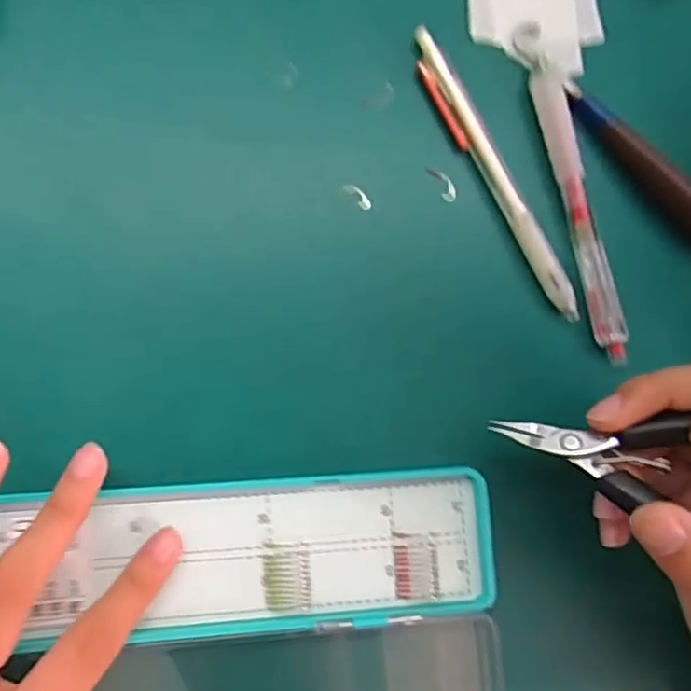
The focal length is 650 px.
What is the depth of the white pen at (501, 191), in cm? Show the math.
Edge pixels: (415, 35), (573, 321)
Physical span parallel to the image plane ~ 14.4 cm
Apparent span = sqrt((573 - 415)**2 + (321 - 35)**2) = 327 px
Distance = focal length * physical span / apparent span = 650 * 14.4 / 327 = 28.6 cm
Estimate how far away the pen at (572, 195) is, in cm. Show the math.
Edge pixels: (540, 65), (619, 363)
Physical span parallel to the image plane ~ 13.6 cm
Apparent span = sqrt((619 - 540)**2 + (363 - 65)**2) = 308 px
Distance = focal length * physical span / apparent span = 650 * 13.6 / 308 = 28.7 cm
